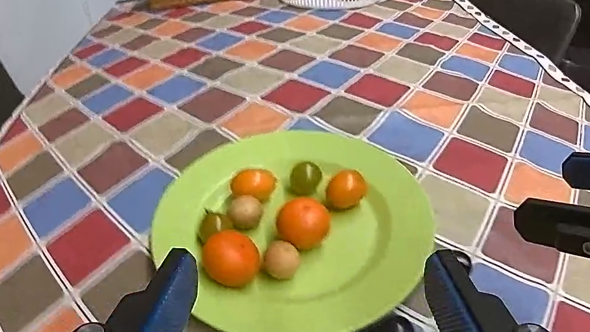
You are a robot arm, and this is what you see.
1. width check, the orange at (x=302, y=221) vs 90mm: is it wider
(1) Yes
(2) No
2
